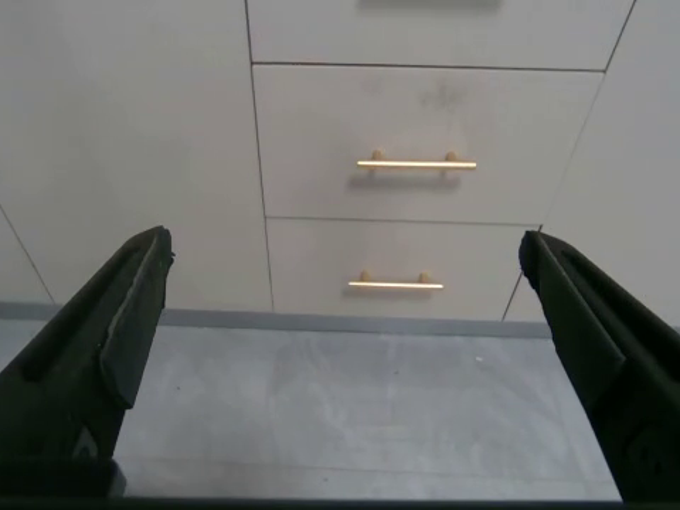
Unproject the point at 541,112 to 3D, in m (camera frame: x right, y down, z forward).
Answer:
(0.243, -0.172, 0.572)

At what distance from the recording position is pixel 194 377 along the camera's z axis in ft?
2.517

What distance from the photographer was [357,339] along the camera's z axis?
82.7 centimetres

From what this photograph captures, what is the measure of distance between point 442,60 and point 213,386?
0.588 metres

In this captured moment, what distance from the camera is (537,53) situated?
52.2 centimetres

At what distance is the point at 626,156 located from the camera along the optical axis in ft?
2.029

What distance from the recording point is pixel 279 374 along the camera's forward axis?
30.48 inches

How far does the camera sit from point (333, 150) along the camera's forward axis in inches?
23.94

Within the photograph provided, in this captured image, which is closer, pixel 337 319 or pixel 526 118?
pixel 526 118

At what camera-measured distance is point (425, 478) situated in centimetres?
67.4

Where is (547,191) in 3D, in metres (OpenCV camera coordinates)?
(0.287, -0.088, 0.658)

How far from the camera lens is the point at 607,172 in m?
0.636

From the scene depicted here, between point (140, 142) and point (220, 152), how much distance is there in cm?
10.6

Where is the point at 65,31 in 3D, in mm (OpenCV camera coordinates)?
(-307, -251, 503)

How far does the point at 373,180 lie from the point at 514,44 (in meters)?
0.231

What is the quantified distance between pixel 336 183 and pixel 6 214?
51.6 cm

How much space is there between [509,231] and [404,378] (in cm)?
28.9

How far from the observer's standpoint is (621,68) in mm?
537

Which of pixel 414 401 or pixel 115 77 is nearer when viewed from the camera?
pixel 115 77

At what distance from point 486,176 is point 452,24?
8.31 inches
